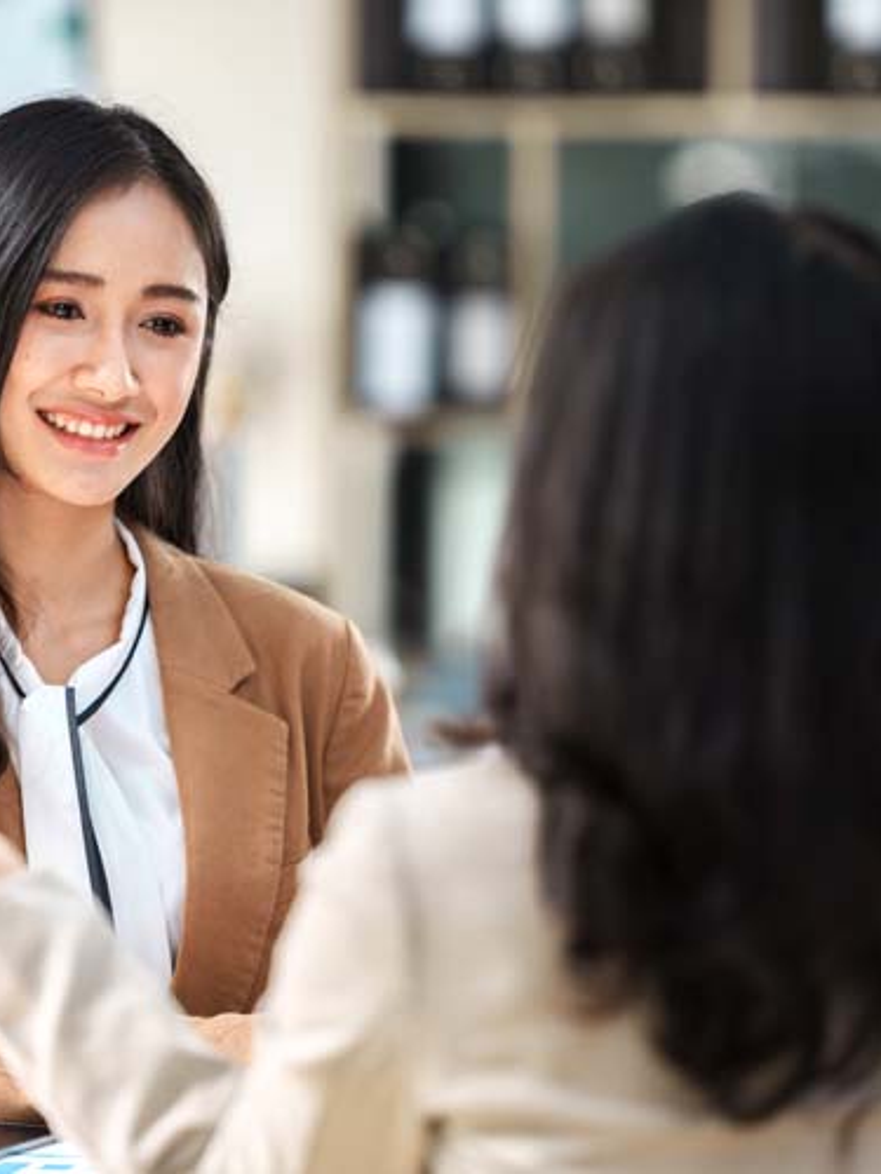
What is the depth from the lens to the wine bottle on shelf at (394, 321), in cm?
723.6
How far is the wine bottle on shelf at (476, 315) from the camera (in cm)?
727.6
